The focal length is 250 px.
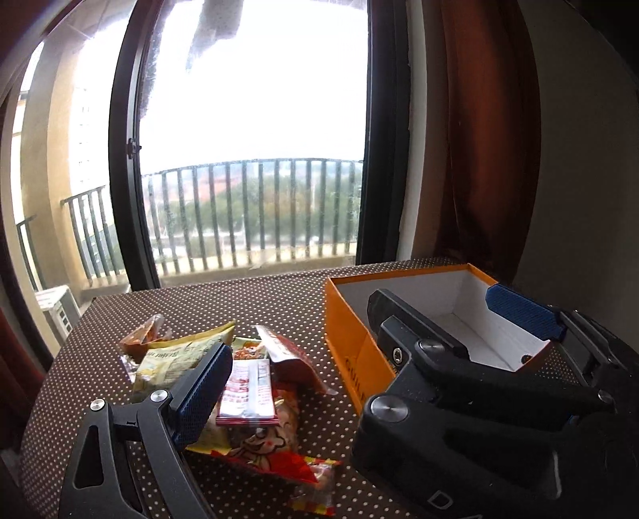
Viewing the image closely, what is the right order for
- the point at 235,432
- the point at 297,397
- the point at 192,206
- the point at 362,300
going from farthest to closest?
1. the point at 192,206
2. the point at 362,300
3. the point at 297,397
4. the point at 235,432

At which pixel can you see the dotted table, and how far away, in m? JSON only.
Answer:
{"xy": [260, 304], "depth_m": 0.466}

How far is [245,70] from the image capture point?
0.472 metres

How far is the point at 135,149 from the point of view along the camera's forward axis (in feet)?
1.481

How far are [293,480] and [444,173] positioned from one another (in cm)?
75.4

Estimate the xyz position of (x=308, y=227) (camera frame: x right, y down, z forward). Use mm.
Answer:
(-46, -153, 757)

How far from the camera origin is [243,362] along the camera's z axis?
10.68 inches

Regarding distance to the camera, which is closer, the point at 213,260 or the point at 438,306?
the point at 438,306

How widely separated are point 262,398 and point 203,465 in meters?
0.112

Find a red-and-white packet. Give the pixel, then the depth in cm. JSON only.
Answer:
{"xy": [248, 391], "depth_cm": 22.2}

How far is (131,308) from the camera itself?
0.414 metres

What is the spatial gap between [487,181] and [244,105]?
68.0cm

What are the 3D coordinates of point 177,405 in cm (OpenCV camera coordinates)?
(-4.9, 4.3, 6.4)

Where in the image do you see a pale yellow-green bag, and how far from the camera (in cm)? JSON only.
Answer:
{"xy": [176, 355], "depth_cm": 22.9}

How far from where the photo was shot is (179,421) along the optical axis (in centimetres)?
6.0

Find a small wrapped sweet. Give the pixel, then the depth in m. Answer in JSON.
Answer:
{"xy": [316, 487], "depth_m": 0.161}

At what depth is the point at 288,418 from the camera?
21.5 cm

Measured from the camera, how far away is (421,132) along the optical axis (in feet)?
1.869

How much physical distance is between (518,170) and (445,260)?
1.196ft

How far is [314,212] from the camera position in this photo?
0.741 meters

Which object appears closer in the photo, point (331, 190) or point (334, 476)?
point (334, 476)
